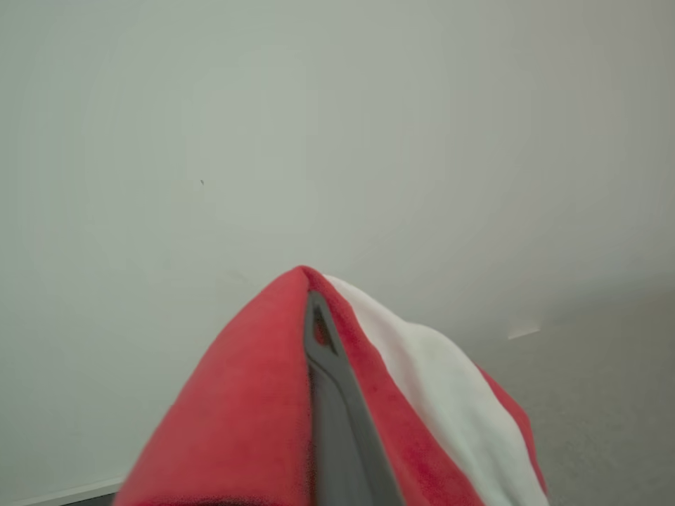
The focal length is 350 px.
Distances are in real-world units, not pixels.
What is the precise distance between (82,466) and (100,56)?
0.701 metres

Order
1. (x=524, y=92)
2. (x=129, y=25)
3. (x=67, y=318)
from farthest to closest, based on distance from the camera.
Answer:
(x=524, y=92) → (x=67, y=318) → (x=129, y=25)

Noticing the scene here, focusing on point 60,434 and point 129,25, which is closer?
point 129,25

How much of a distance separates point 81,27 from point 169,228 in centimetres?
27.8

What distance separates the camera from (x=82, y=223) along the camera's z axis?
473mm

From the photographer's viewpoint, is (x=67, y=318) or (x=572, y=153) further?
(x=572, y=153)

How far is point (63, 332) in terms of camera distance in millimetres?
502

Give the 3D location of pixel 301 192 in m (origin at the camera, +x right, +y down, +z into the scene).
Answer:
(-0.058, -0.093, 0.540)

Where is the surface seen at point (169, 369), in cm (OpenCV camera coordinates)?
(-29.4, 20.3, 56.0)

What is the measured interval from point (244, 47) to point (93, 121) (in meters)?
0.230

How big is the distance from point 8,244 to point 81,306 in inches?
5.32

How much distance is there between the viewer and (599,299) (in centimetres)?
73.6

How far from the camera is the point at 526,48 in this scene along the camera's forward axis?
0.560m

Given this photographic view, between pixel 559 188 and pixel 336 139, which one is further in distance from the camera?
pixel 559 188

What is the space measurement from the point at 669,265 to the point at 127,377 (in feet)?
3.638

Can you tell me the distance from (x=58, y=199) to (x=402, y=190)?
519 mm

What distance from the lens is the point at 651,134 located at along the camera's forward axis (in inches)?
25.66

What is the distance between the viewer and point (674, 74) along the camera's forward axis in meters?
0.630

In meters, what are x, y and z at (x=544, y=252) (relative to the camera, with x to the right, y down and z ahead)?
(0.387, 0.000, 0.674)

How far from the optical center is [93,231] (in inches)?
18.89

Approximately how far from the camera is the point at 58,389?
521mm

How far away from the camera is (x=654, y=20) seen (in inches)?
23.37

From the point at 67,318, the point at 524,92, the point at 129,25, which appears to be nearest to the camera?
the point at 129,25
